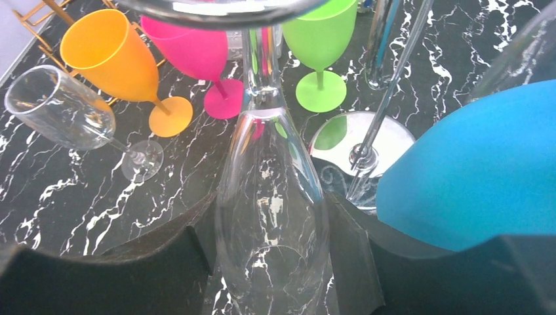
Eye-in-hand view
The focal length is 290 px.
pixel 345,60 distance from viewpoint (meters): 0.443
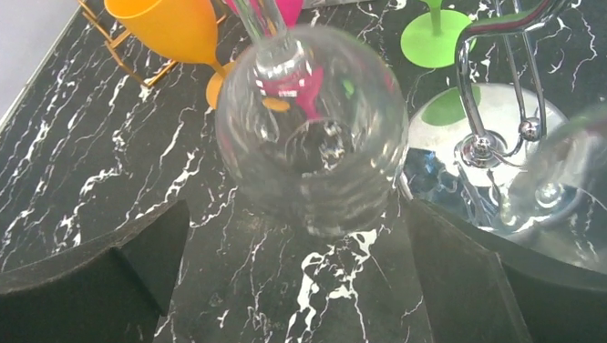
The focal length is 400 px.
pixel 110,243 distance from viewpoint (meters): 0.099
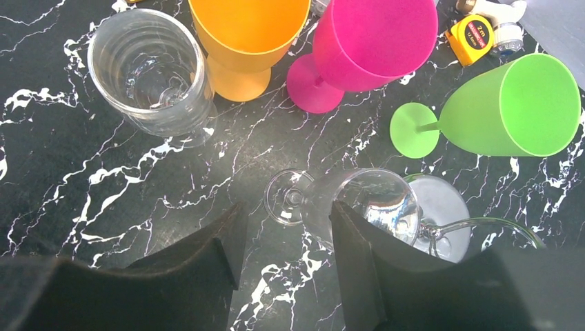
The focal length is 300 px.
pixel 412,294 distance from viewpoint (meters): 0.055
